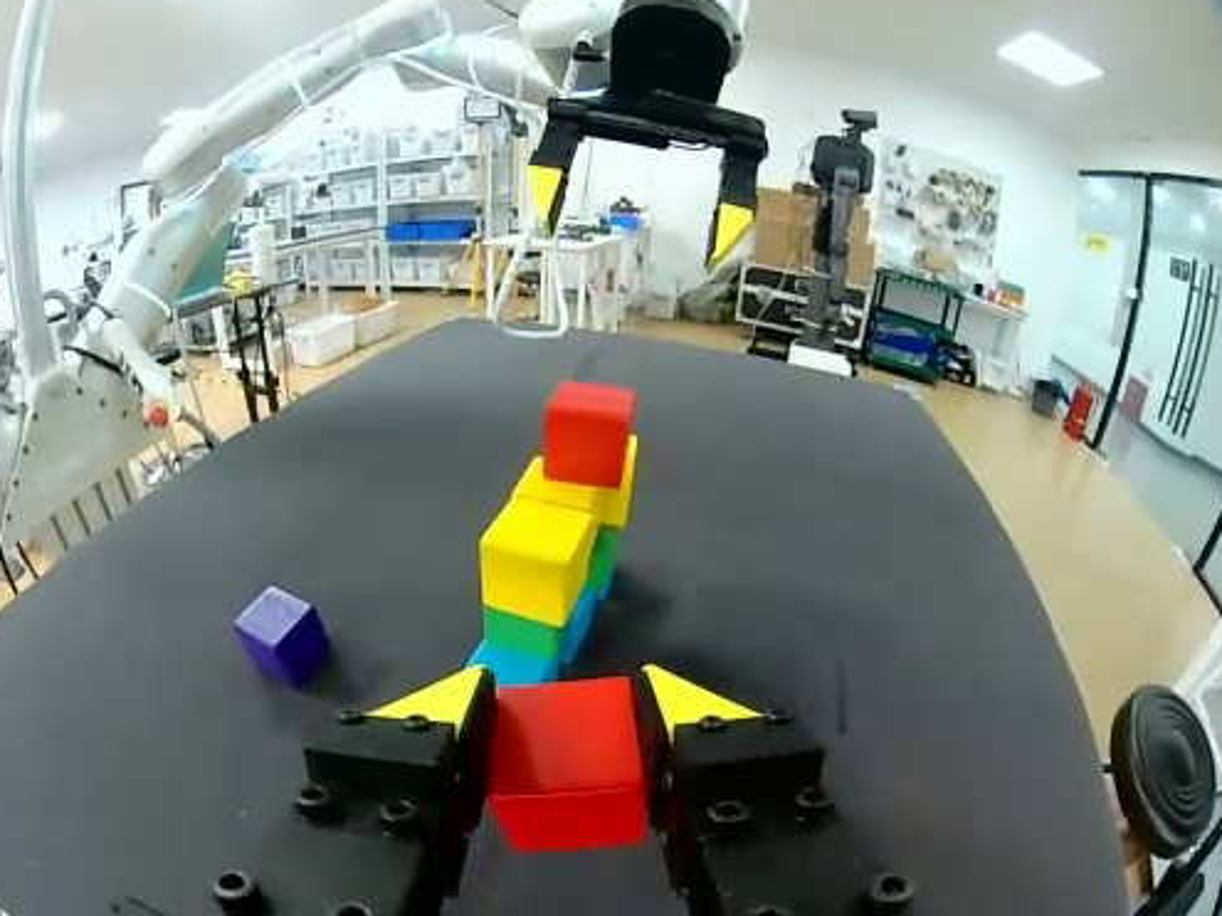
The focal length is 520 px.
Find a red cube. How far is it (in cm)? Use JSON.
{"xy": [586, 416], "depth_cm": 18.4}
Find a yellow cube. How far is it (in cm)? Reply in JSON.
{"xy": [536, 544], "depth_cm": 16.5}
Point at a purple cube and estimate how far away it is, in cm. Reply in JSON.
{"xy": [280, 625], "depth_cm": 19.5}
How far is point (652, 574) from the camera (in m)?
0.289
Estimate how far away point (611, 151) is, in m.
3.618
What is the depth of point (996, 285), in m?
3.179
